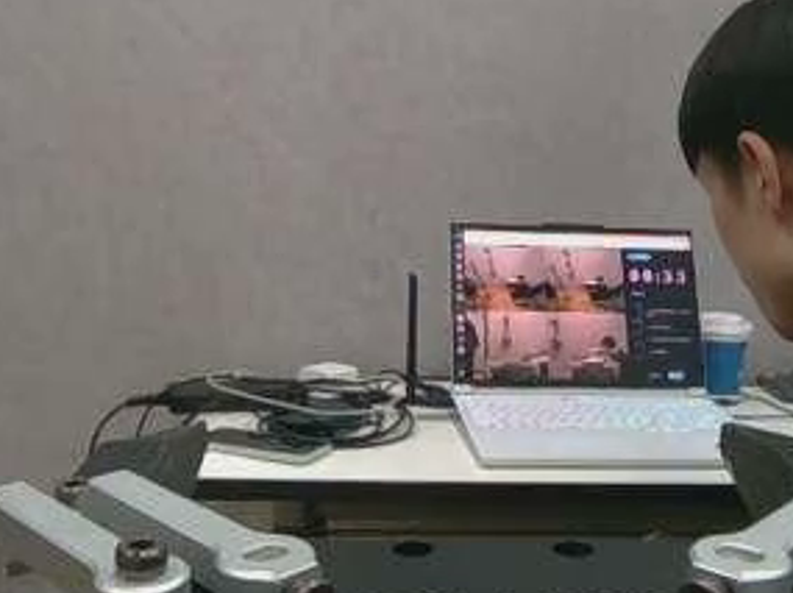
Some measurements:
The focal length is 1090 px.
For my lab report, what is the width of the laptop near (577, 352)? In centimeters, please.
34.4 centimeters
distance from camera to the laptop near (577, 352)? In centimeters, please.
149.4 centimeters
